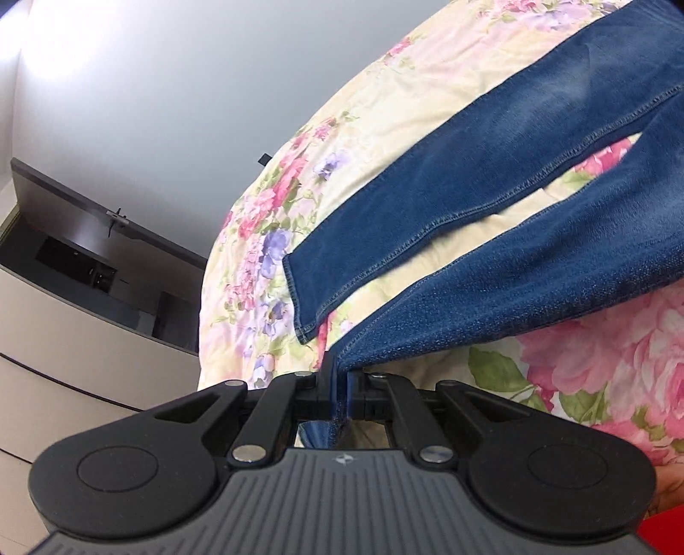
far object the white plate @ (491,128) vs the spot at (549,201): Not in this picture
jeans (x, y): (492,205)
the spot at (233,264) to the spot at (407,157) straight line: 46.8 cm
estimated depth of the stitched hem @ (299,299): 47.6 cm
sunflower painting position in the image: Not visible
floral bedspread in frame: Yes
